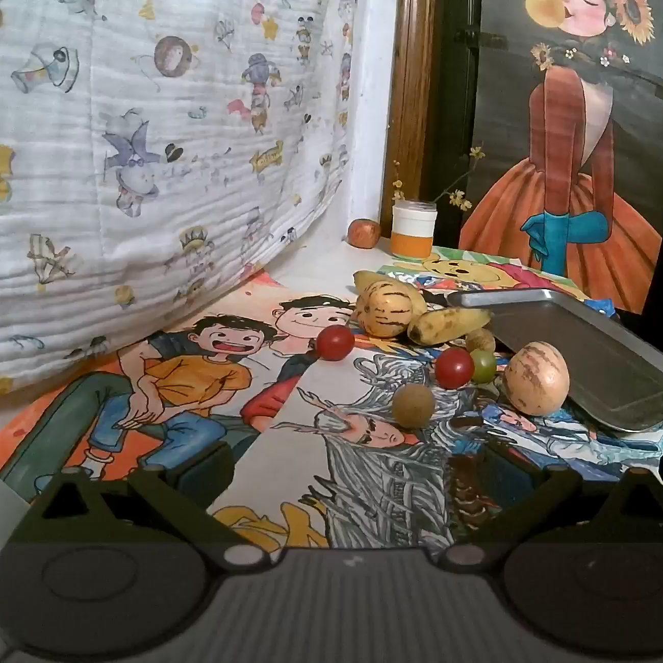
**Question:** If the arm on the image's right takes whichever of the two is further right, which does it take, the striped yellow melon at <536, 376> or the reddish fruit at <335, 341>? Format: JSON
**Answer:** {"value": "the striped yellow melon"}

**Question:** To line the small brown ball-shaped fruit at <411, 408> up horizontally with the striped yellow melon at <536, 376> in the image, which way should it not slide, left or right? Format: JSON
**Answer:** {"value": "left"}

